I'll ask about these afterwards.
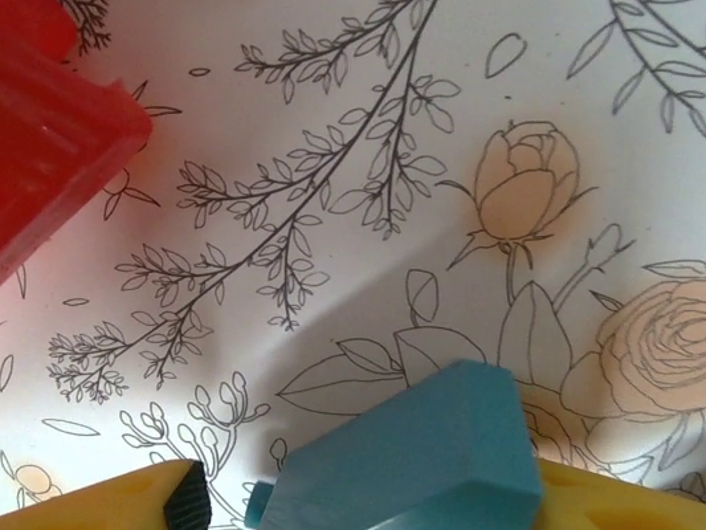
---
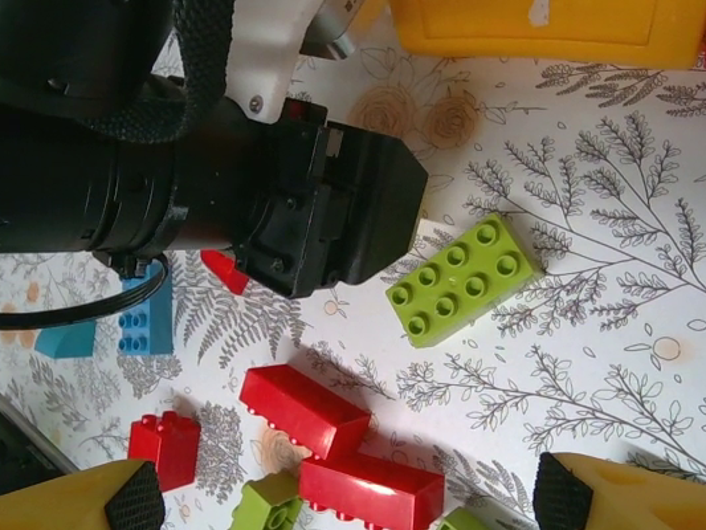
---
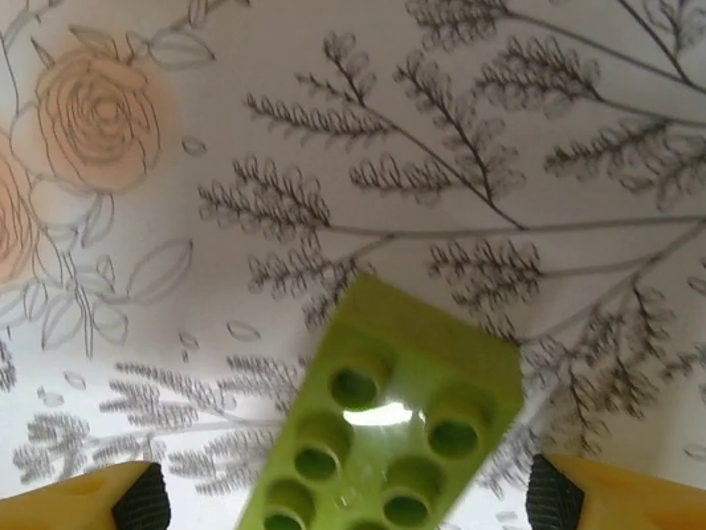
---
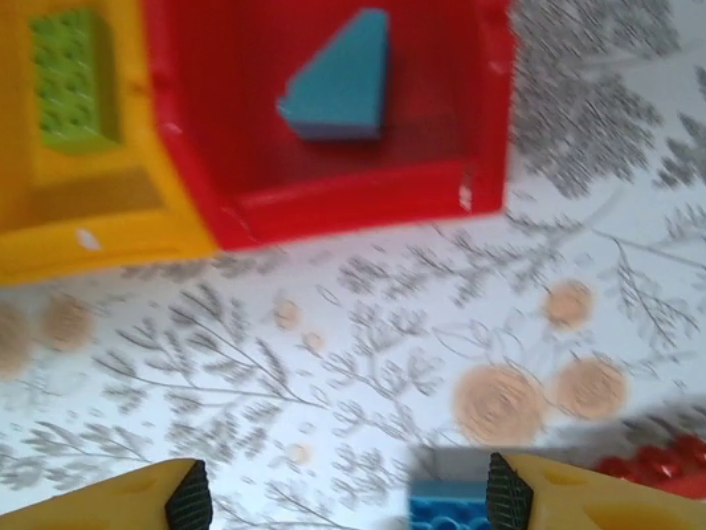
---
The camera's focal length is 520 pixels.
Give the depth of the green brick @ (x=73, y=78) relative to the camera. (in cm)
24
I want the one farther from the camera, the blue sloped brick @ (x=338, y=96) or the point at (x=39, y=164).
point at (x=39, y=164)
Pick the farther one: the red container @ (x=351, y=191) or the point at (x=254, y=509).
point at (x=254, y=509)
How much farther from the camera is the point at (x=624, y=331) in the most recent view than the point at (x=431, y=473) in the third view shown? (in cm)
15
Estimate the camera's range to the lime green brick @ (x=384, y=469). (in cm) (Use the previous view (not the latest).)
8
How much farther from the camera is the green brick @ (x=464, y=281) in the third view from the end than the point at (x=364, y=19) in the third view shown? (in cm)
15
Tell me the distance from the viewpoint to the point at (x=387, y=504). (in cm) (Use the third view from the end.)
22
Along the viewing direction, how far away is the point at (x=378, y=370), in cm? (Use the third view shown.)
8
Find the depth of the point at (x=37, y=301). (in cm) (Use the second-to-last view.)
11
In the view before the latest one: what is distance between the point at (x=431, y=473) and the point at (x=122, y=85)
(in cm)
9
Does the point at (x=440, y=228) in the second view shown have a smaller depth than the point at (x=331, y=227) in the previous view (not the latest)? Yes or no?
no
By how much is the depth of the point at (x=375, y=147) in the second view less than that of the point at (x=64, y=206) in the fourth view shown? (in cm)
7
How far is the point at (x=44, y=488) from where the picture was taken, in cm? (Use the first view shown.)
12
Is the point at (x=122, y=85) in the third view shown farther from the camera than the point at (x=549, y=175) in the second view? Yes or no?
no
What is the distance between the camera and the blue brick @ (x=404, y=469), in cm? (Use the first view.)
8
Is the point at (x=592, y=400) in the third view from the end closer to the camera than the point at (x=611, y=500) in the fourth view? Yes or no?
no
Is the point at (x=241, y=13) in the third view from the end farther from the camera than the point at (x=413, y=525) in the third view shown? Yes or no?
yes
